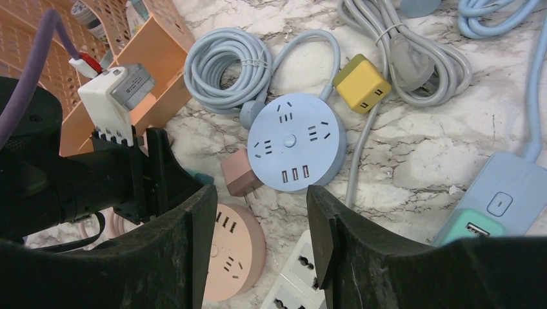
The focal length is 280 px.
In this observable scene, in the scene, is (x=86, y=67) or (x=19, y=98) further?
(x=86, y=67)

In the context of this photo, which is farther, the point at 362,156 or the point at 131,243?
the point at 362,156

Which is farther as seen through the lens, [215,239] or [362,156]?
[215,239]

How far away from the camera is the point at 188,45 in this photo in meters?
0.399

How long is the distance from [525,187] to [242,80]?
0.924 ft

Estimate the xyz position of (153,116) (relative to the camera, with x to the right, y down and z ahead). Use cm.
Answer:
(-18.2, -5.9, 41.7)

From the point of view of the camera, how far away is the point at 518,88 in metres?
0.236

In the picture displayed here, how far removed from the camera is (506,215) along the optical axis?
20.2cm

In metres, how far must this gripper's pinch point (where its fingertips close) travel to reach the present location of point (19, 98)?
0.153

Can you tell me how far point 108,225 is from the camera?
0.436 meters

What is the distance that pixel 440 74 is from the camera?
0.241 metres

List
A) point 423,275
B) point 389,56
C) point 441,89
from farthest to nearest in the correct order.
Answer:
1. point 389,56
2. point 441,89
3. point 423,275

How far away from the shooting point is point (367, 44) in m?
0.307

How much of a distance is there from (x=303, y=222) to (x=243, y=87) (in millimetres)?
172

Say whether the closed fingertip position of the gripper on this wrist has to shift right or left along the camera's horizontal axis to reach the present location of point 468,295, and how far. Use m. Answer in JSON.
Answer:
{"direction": "right", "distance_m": 0.031}

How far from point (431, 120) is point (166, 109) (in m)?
0.349

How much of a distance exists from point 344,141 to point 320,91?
7.4 centimetres

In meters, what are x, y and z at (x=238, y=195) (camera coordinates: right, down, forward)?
(-0.044, 0.046, 0.333)

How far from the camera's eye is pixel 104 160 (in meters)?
0.249

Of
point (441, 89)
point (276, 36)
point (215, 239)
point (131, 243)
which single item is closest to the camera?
point (131, 243)

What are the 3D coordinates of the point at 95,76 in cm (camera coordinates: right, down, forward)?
(-16.9, -7.5, 26.0)

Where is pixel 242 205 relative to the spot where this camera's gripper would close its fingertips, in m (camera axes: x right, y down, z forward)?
(-0.034, 0.042, 0.196)

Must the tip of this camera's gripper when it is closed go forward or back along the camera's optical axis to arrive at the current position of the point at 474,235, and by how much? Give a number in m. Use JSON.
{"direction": "forward", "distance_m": 0.024}

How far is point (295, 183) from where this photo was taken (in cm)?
28.5

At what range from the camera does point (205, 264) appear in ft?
0.401

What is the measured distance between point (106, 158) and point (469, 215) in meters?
0.289

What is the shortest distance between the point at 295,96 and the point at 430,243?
192 mm
